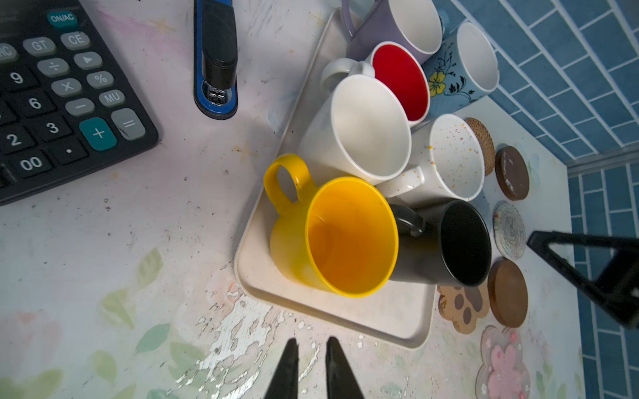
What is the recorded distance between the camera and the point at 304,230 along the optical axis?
0.472 ft

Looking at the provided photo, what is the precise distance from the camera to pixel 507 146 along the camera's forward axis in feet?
1.552

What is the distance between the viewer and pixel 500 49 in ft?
1.440

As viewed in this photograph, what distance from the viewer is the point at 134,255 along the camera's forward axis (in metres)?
0.188

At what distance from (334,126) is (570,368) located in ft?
2.402

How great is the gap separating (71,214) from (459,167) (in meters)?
0.388

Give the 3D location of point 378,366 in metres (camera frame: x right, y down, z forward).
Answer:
(0.082, 0.169, 0.274)

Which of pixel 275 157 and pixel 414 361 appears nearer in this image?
pixel 275 157

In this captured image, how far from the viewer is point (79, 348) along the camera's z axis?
0.545 ft

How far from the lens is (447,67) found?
26.3cm

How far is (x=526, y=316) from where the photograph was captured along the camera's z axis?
17.15 inches

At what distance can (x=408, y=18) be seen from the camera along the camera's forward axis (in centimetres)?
28.8

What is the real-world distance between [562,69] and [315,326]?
0.658 meters

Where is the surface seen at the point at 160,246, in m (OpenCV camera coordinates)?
(-0.132, 0.023, 0.197)

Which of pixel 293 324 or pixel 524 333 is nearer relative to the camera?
pixel 293 324

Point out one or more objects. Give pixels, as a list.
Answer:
- yellow cup [345,238]

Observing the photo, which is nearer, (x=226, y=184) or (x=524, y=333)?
(x=226, y=184)

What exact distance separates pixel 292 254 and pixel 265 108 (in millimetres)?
174
